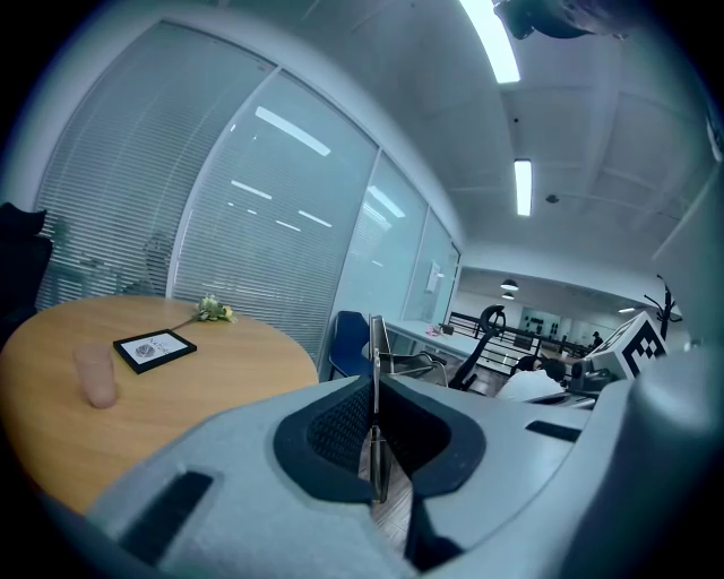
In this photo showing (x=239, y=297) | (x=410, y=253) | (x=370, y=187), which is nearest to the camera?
(x=239, y=297)

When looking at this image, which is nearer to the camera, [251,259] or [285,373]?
[285,373]

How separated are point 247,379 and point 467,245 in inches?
165.73

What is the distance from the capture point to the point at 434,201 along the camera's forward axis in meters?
2.213

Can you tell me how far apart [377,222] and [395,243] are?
346 mm

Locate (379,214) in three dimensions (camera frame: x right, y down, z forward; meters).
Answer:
(0.127, -0.704, 1.530)

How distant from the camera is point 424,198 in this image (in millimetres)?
2025

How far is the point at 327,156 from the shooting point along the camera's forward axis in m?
1.050

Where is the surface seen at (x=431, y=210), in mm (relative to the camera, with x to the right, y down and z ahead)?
(925, -1106, 2208)

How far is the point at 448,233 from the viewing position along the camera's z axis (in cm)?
272.3

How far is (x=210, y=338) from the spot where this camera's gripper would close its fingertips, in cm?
65.4

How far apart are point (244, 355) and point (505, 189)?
3769mm

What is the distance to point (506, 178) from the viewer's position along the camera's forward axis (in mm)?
2058

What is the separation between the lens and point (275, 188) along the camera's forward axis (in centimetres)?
88.0

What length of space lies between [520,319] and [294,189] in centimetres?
703.3

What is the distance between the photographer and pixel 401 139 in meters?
1.533

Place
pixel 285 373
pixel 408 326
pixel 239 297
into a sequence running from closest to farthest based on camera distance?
pixel 285 373 < pixel 239 297 < pixel 408 326

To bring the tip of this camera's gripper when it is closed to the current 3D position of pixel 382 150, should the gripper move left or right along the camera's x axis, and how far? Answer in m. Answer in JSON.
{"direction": "right", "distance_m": 0.156}

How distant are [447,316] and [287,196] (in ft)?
11.400

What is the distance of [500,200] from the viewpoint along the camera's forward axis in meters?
2.648

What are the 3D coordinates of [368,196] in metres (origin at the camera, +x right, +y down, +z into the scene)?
(0.019, -0.818, 1.395)

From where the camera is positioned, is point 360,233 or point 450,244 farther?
point 450,244

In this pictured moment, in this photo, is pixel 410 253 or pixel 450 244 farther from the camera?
pixel 450 244

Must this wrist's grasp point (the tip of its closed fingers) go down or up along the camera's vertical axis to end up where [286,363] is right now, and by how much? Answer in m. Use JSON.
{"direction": "down", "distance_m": 0.192}

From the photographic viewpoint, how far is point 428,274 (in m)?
2.430

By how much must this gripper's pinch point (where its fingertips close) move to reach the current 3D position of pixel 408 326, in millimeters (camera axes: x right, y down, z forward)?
(461, 357, 1708)

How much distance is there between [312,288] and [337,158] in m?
1.015
